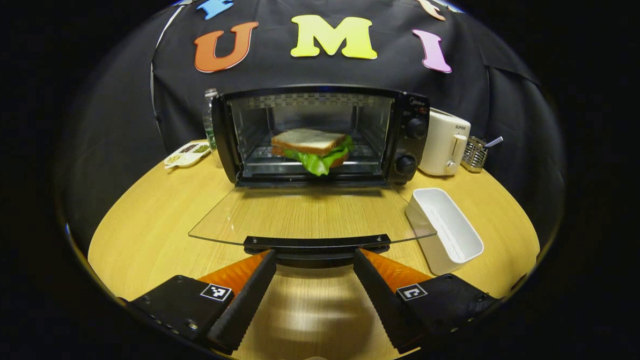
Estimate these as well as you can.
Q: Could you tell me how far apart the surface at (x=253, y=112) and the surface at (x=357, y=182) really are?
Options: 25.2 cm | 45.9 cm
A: 25.2 cm
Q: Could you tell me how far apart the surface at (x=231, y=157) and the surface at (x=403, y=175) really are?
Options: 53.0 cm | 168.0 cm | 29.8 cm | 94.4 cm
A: 29.8 cm
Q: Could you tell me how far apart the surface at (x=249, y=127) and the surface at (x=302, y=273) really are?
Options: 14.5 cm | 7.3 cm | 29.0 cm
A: 29.0 cm
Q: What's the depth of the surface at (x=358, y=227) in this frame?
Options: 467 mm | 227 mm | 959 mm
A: 227 mm
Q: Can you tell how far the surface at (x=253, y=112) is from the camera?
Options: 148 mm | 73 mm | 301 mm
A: 301 mm
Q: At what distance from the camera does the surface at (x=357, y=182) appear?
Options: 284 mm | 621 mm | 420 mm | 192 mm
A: 284 mm
